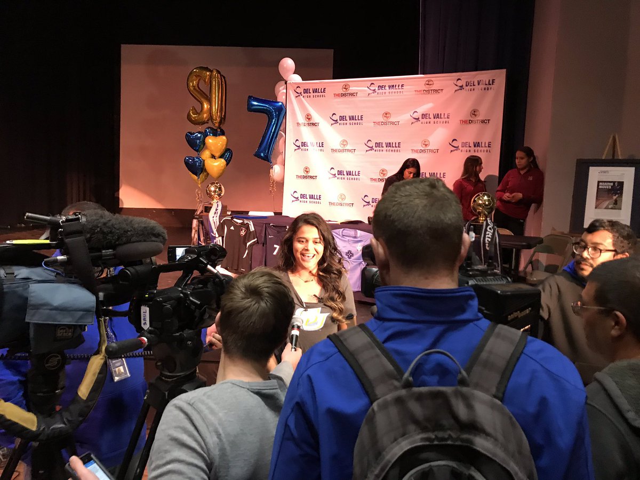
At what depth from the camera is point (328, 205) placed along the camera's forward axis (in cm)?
548

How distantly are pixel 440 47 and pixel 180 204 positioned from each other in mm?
4573

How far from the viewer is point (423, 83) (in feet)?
16.5

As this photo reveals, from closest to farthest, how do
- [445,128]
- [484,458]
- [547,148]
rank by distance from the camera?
[484,458] → [547,148] → [445,128]

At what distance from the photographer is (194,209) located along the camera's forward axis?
26.0 ft

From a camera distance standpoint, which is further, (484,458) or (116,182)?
(116,182)

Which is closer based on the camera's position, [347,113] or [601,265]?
[601,265]

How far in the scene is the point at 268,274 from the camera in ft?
3.73

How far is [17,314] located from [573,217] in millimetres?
3357

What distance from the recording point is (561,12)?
4.05 meters

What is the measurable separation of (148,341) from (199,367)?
157 centimetres

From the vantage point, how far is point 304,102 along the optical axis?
561cm

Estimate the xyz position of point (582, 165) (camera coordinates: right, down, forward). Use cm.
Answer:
(176, -50, 335)

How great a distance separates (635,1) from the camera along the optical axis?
3.95 meters

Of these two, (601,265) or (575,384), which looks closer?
(575,384)

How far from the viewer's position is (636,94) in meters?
3.95

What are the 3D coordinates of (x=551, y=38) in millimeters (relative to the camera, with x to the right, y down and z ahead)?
(1969, -1711, 4238)

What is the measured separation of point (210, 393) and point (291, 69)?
5511mm

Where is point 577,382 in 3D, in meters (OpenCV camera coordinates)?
(0.35, 0.19, 0.68)

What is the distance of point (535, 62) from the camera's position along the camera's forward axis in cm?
475

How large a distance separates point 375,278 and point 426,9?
5.61 m

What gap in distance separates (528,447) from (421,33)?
231 inches

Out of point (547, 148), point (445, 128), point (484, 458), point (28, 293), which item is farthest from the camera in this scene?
point (445, 128)
